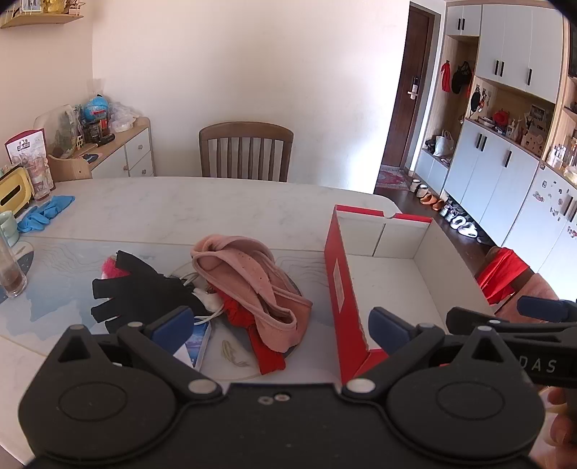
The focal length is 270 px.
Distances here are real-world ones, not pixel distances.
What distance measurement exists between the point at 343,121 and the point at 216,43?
0.787 m

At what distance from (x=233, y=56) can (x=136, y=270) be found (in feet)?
3.955

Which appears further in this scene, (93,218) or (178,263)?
(93,218)

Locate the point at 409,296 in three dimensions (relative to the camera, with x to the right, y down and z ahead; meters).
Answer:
(0.235, 0.095, 0.460)

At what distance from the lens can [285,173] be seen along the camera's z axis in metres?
1.363

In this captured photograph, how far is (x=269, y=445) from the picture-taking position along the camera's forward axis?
0.138ft

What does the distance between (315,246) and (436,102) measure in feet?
10.066

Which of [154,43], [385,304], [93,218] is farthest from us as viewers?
[154,43]

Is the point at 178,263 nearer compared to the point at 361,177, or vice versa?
the point at 178,263

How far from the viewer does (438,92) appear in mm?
2375

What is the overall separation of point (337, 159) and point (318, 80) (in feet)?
1.516

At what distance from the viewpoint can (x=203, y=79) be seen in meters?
1.122

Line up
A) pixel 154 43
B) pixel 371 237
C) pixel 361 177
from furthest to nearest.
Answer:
pixel 361 177 > pixel 154 43 > pixel 371 237

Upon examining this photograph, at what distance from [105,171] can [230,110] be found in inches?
27.59

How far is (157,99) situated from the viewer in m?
1.156

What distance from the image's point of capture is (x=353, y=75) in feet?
3.767

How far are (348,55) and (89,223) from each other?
1325 mm

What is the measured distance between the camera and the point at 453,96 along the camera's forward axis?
2338mm

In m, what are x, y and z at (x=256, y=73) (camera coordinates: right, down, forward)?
(-0.137, -0.853, 1.127)

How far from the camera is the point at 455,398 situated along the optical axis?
0.156 ft

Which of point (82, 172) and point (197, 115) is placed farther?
point (197, 115)

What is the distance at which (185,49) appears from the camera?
1004 millimetres

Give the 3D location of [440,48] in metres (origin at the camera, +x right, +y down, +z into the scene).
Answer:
(1.775, -2.244, 2.032)
